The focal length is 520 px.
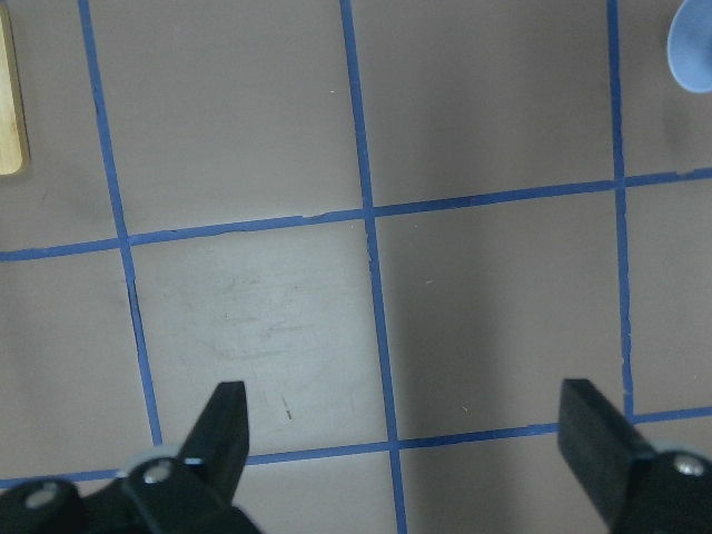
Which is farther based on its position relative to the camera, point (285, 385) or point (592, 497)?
point (285, 385)

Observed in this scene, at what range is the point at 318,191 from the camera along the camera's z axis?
499mm

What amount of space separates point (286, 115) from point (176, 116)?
104 mm

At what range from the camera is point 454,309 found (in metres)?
0.513

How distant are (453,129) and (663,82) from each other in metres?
0.199

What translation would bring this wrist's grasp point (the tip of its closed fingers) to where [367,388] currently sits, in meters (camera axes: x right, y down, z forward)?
(-0.009, 0.086, 0.366)

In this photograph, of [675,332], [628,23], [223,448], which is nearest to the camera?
[223,448]

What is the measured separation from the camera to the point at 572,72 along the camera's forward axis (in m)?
0.482

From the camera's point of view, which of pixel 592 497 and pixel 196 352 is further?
pixel 196 352

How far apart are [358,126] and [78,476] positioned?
0.460 m

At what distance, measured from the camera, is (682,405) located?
1.724ft

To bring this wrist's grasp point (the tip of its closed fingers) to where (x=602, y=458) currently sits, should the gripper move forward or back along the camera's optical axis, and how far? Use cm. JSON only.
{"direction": "back", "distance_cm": 4.2}

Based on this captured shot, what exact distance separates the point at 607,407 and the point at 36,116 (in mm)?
549

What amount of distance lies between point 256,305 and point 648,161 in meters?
0.401

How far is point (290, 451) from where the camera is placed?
535mm

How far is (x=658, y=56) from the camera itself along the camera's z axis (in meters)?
0.479

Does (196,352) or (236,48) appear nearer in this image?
(236,48)

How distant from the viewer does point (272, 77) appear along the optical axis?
485 mm

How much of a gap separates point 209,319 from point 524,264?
0.314 metres

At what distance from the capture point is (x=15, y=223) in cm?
50.4

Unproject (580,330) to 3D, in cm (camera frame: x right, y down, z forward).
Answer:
(21.3, 6.5, 51.5)

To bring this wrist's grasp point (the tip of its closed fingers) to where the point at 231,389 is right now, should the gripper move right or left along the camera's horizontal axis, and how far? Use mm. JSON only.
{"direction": "left", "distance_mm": 46}

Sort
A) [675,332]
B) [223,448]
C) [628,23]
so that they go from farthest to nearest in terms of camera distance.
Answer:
[675,332] → [628,23] → [223,448]

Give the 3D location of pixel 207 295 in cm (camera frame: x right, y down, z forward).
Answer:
(-15.5, 3.0, 51.3)

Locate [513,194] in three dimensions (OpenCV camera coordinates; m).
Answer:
(0.142, -0.068, 0.497)

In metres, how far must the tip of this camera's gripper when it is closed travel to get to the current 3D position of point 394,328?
0.359

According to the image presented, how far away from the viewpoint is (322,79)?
485 millimetres
